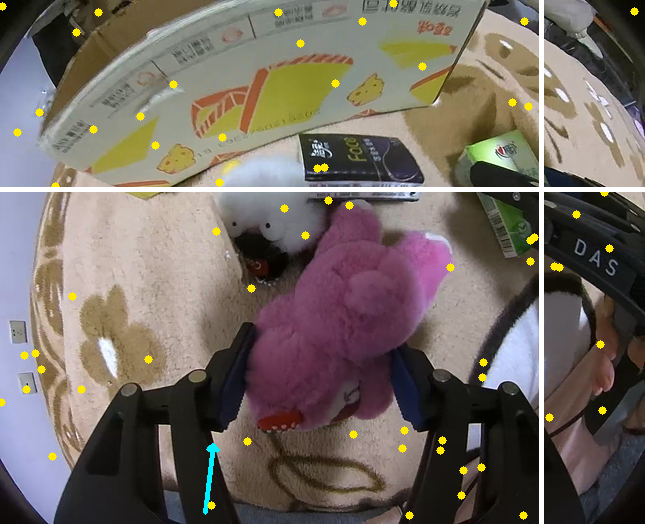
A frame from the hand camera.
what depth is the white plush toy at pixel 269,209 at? 111 mm
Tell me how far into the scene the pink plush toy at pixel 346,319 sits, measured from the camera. 83 mm
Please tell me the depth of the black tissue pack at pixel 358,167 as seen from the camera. 115 mm
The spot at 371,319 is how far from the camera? 82 mm
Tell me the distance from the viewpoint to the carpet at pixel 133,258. 152 mm
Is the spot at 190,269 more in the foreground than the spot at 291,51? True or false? false
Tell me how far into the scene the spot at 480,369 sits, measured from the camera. 131 mm
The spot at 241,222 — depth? 110 mm
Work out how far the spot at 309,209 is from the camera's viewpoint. 116 mm
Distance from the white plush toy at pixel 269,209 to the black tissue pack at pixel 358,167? 48 mm
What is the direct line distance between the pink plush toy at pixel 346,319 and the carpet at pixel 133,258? 168 mm
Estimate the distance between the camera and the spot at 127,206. 158 mm
